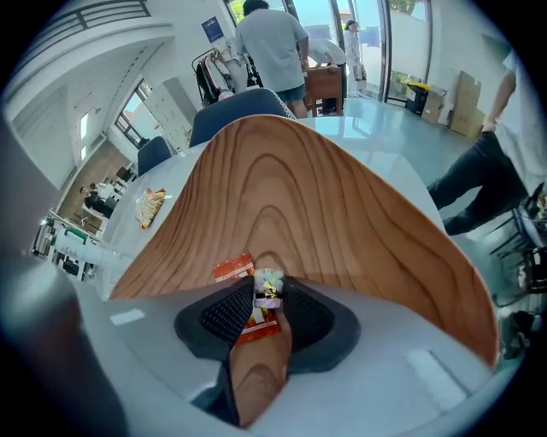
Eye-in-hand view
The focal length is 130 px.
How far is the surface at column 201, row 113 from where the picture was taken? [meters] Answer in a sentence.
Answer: The camera sees the surface at column 201, row 113 at a depth of 0.329 m.
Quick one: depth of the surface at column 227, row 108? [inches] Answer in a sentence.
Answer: The surface at column 227, row 108 sits 12.0 in from the camera.
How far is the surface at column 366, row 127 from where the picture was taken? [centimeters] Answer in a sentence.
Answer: In camera coordinates, the surface at column 366, row 127 has a depth of 19.6 cm.
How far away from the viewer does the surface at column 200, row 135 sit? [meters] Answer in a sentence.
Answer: Measured from the camera, the surface at column 200, row 135 is 0.365 m away.
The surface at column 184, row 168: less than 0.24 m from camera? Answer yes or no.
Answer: No
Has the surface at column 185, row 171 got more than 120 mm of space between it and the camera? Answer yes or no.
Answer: Yes
